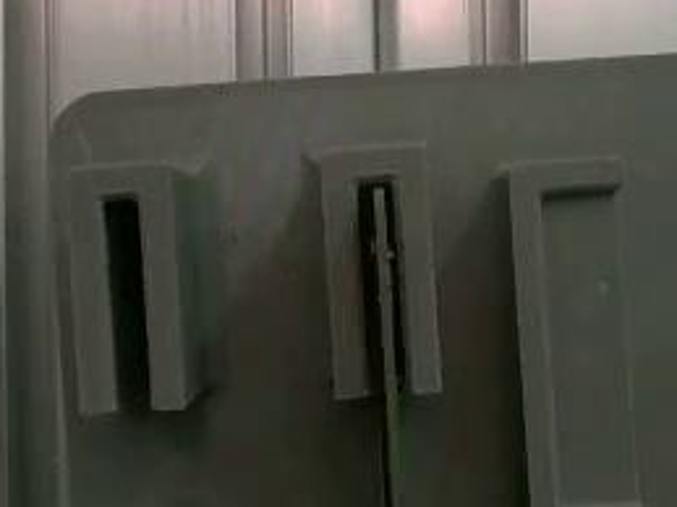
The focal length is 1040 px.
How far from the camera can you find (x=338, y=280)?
6.12 inches

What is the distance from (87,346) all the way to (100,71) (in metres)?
0.051

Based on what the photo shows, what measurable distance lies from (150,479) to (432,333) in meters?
0.053

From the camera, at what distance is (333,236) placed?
156 millimetres

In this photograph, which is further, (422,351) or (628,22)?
(628,22)

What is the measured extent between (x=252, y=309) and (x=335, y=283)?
1.8cm

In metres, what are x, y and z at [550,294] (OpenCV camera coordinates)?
(0.032, 0.006, 0.158)

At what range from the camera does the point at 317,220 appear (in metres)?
0.165

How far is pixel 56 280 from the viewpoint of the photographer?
16.9 cm

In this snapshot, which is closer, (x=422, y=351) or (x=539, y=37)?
(x=422, y=351)

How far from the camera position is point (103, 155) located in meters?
0.167

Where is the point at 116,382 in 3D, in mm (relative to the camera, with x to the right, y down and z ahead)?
(-31, 18, 147)

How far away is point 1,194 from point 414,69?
7.3 centimetres

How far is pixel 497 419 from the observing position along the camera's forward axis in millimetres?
166

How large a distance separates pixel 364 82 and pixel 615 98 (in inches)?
1.59

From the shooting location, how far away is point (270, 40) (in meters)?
0.177

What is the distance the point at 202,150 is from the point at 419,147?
0.038 metres

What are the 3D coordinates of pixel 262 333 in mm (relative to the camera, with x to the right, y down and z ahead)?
(-12, 13, 167)

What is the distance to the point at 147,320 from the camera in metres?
0.148

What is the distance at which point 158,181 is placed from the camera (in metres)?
0.147
